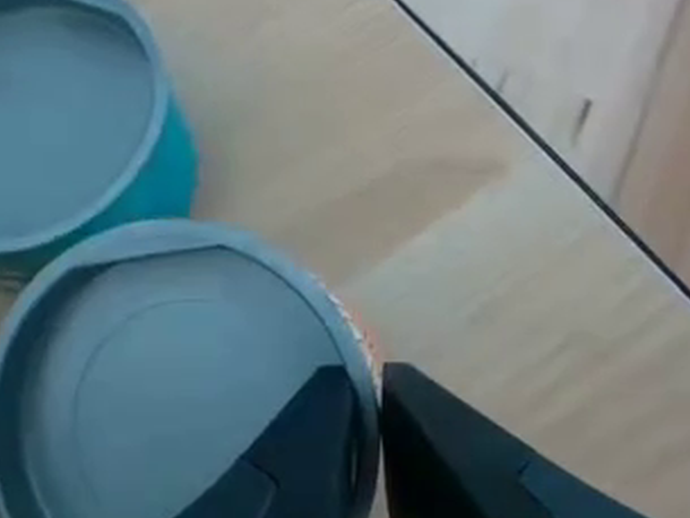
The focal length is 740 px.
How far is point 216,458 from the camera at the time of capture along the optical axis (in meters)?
0.111

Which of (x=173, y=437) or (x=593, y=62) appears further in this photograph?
(x=593, y=62)

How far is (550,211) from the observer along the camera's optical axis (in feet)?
0.570

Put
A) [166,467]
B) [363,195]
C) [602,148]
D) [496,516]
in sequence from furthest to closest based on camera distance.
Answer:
[602,148]
[363,195]
[166,467]
[496,516]

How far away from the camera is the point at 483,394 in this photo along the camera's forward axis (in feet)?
0.524

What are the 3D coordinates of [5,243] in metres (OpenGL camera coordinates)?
(-0.064, 0.003, -0.133)

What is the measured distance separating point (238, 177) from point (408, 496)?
10.7 centimetres

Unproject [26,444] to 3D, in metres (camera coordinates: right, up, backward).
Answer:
(-0.051, -0.030, -0.113)

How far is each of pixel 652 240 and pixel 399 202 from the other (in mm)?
88

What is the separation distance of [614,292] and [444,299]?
0.038 metres

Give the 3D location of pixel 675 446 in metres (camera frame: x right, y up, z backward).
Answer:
(0.068, -0.039, -0.156)

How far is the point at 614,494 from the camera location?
0.153 metres

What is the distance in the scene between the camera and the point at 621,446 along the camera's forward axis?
0.511ft

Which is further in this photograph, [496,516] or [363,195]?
[363,195]

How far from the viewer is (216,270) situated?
0.114m

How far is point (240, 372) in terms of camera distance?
113mm

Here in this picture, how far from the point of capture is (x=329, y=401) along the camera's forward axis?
91 millimetres

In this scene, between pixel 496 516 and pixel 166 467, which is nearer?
pixel 496 516

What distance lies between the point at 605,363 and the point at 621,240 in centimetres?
2.9

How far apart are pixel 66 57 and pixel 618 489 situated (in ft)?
0.484

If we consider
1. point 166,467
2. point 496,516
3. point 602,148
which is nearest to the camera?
point 496,516

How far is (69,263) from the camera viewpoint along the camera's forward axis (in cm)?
11.1

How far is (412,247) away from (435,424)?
0.295 feet
